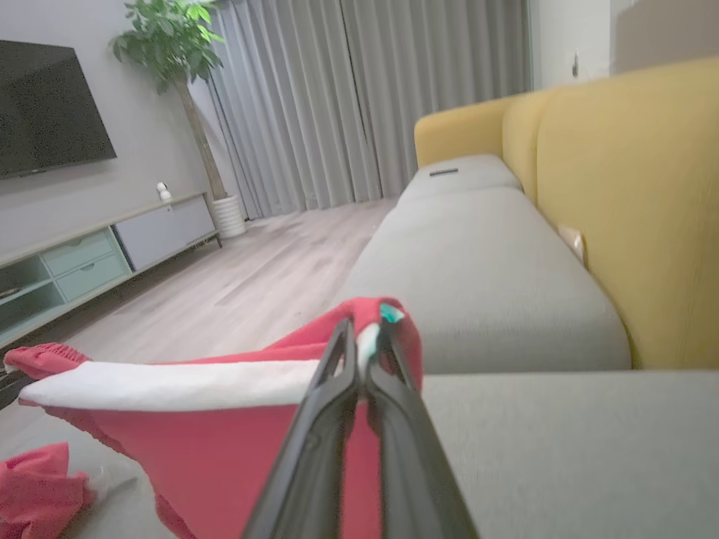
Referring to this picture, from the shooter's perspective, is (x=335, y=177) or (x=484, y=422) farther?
(x=335, y=177)

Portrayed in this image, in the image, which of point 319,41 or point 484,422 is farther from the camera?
point 319,41

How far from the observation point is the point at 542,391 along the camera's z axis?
0.406m

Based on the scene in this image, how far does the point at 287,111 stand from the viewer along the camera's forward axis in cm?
375.7

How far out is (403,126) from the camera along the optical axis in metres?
3.593

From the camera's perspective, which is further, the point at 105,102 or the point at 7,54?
the point at 105,102

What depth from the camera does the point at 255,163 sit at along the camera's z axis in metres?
4.022

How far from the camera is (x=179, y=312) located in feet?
6.418

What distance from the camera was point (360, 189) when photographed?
3889 millimetres

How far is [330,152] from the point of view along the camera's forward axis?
12.497 ft

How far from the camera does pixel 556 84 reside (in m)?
2.374

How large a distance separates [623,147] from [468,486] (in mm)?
626

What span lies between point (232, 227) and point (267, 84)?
4.761 feet

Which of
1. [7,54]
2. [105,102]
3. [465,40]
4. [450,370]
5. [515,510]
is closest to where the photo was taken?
[515,510]

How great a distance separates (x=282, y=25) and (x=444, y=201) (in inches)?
119.43

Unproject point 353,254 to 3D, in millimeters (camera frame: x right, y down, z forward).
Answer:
(-39, -86, 2264)

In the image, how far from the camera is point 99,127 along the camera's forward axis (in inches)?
100.06

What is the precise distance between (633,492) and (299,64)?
13.083 feet

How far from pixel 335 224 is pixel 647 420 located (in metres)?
2.964

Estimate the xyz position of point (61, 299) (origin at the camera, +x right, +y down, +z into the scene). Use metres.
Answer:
(-1.607, 0.162, 1.942)

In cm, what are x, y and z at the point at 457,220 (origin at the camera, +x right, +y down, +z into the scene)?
(29.6, -14.6, 112.5)

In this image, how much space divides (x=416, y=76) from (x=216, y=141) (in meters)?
2.054

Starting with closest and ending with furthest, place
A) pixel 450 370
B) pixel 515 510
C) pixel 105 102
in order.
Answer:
pixel 515 510
pixel 450 370
pixel 105 102
